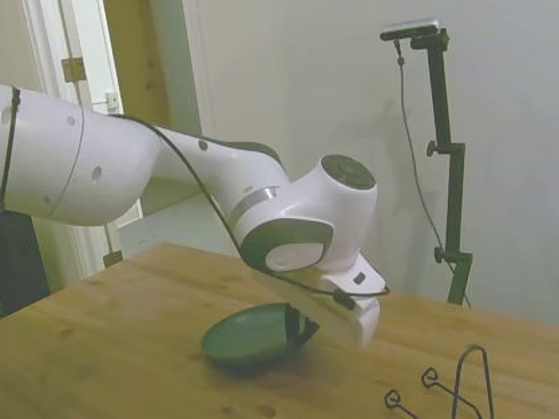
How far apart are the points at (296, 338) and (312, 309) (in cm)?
9.9
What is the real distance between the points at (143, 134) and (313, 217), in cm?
21.2
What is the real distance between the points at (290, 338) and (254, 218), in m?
0.304
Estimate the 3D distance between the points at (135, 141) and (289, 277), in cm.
34.9
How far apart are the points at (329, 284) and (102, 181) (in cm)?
33.7
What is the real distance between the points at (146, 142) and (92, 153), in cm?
6.9
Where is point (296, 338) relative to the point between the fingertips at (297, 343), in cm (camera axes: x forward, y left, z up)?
-1.2, 0.3, 1.2
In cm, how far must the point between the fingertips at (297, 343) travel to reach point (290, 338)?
2.3
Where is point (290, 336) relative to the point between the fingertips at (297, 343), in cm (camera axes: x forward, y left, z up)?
-1.6, 1.2, 1.5
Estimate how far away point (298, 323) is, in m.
0.786
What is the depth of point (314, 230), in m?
0.592
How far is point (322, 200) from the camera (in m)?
0.594
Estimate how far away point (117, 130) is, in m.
0.482
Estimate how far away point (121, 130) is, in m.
0.487
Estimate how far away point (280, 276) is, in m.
0.757
